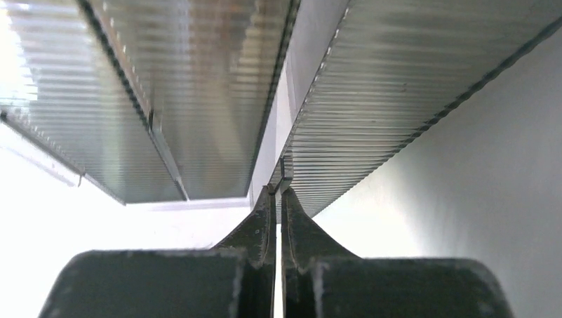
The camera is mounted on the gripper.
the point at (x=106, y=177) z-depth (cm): 18.9
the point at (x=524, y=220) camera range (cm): 7.3
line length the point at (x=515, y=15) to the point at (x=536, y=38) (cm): 1.2
